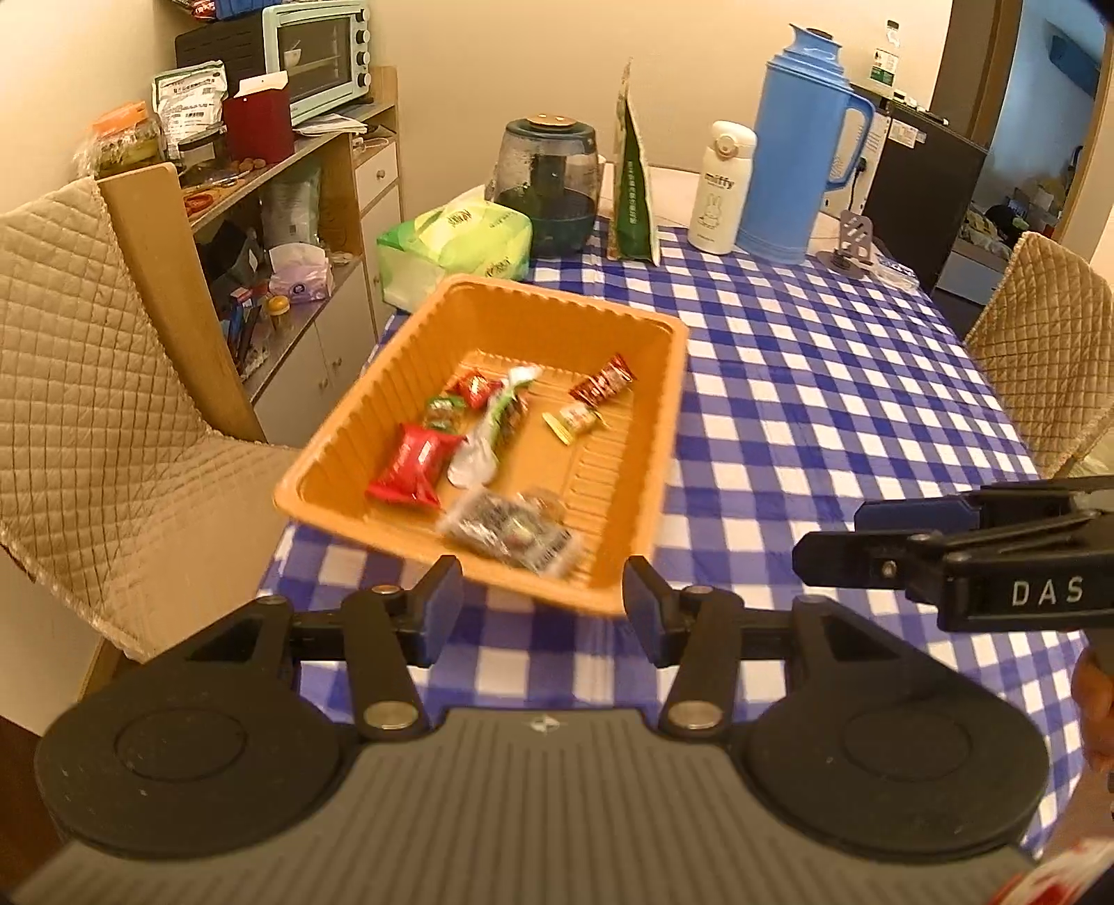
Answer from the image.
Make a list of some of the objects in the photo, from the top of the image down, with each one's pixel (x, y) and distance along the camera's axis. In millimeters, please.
toaster oven: [322, 46], 887 mm
blue plastic thermos jug: [807, 95], 502 mm
red box: [259, 124], 699 mm
white thermos bottle: [725, 175], 575 mm
green tissue pack: [473, 235], 479 mm
red snack packet: [615, 376], 421 mm
red snack packet: [475, 388], 407 mm
wrapped candy: [443, 413], 394 mm
wrapped candy: [578, 418], 400 mm
red snack packet: [420, 459], 342 mm
wrapped candy: [476, 463], 357 mm
orange plastic tray: [610, 482], 375 mm
wrapped candy: [545, 501], 338 mm
clear plastic snack packet: [516, 533], 314 mm

